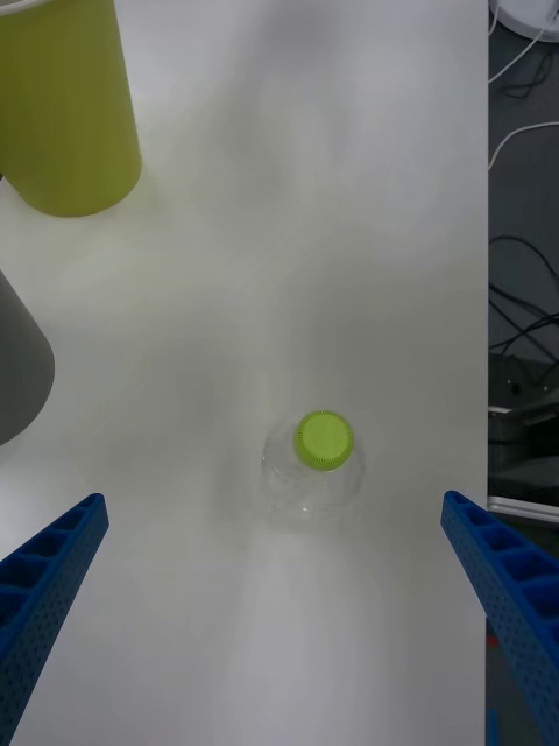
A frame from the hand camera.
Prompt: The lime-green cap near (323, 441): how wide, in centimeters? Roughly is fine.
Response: 3 cm

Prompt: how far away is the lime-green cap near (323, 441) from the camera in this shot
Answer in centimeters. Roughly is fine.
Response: 24 cm

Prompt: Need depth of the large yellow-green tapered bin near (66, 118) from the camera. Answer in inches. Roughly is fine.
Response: 17 in

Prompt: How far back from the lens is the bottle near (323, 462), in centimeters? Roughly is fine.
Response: 23 cm

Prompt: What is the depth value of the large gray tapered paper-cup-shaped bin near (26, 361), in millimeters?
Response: 398 mm

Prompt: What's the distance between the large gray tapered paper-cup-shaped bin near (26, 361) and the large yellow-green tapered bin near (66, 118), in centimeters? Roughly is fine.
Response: 23 cm

